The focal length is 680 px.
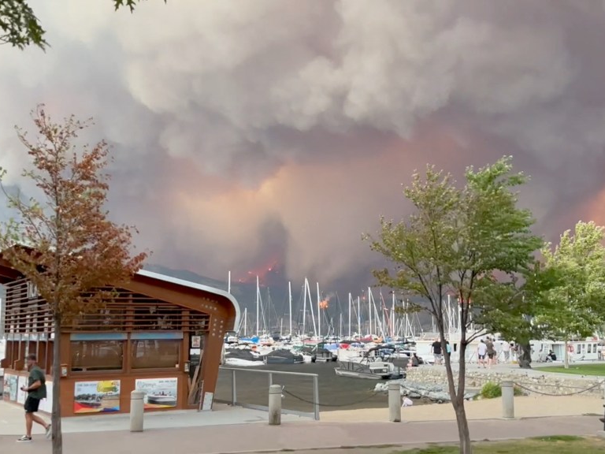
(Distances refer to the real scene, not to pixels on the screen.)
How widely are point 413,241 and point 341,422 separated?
7552mm

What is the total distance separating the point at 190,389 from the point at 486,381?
17.7m

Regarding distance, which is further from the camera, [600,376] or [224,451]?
[600,376]

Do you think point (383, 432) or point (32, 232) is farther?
point (383, 432)

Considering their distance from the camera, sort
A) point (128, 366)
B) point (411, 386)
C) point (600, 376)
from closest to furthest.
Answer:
1. point (128, 366)
2. point (600, 376)
3. point (411, 386)

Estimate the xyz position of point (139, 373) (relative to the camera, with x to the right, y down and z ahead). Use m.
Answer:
(-4.83, 4.34, 20.11)

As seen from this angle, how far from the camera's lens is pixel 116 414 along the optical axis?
1966 cm

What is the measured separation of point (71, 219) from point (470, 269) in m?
7.43

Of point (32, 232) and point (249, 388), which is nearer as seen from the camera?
point (32, 232)

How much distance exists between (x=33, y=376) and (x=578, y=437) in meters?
12.2

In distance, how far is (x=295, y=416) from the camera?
64.3 ft

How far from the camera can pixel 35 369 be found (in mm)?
15199

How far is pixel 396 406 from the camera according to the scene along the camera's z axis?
1830 cm

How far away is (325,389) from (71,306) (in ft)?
112

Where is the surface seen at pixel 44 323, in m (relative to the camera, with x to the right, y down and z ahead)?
(-7.87, 2.94, 20.75)

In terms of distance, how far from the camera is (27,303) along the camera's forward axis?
22319 mm

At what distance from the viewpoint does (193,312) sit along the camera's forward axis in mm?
21395

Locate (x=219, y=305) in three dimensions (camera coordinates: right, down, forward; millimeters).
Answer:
(-2669, 2518, 21828)

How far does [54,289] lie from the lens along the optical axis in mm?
11431

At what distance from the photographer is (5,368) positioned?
24641mm

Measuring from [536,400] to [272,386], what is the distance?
549 inches

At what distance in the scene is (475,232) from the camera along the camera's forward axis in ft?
42.1

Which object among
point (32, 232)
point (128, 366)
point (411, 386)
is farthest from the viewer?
point (411, 386)
